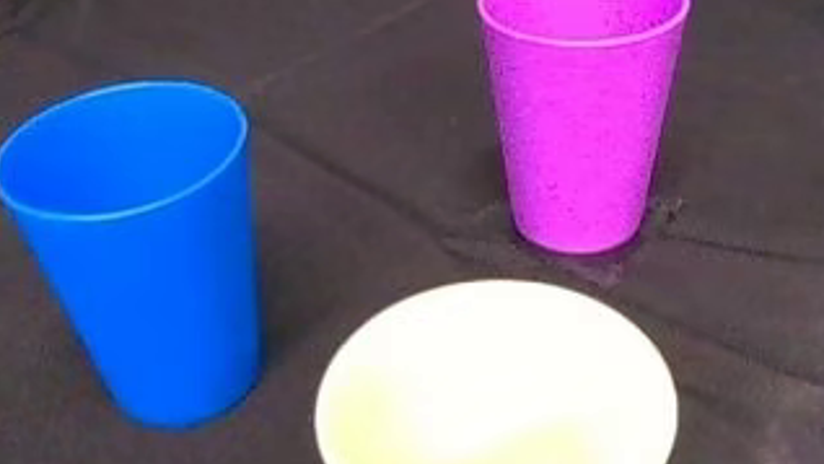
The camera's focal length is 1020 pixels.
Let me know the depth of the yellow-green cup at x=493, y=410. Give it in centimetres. Estimated at 20.9 centimetres.
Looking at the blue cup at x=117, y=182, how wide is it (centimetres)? About 5.2 centimetres, judging by the image.
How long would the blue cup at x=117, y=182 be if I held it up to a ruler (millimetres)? 93 millimetres, roughly.
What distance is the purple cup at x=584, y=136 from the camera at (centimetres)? Somewhere near 30.6 centimetres.
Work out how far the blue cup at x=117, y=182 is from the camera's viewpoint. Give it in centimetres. The camera is 29.0 centimetres from the blue cup at x=117, y=182.
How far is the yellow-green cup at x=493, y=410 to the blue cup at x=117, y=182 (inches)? Roughly 5.5 inches in a straight line.
